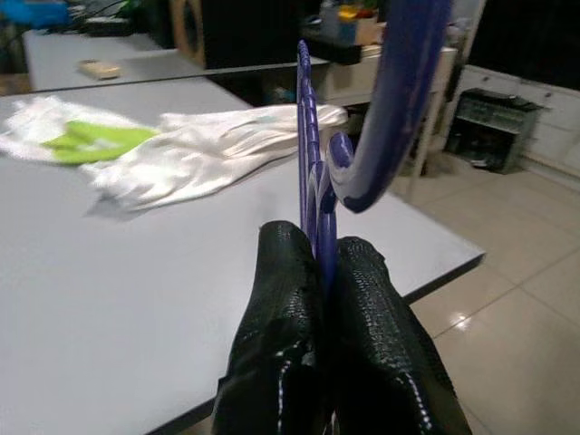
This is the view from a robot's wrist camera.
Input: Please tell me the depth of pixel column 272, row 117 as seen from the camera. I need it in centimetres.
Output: The camera is 50.3 cm from pixel column 272, row 117.
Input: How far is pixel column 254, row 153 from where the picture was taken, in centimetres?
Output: 46.7 cm, roughly.
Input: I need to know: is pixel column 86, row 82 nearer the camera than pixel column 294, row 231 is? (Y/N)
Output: N
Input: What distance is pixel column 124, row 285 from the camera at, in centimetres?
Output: Estimated at 29.4 cm.
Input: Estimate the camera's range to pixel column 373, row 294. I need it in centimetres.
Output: Pixel column 373, row 294 sits about 6.7 cm away.
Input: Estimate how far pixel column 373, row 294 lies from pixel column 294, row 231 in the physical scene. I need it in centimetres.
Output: About 2.4 cm apart.
